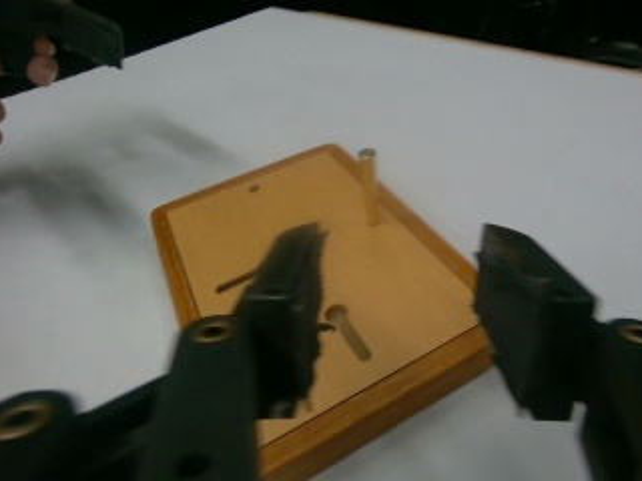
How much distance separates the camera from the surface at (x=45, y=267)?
0.268 metres
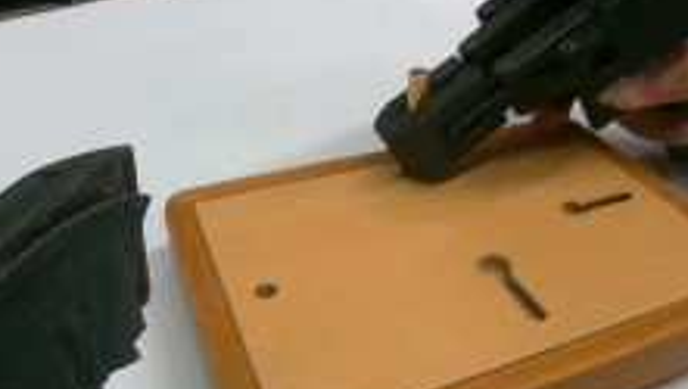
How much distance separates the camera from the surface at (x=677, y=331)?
0.184 metres
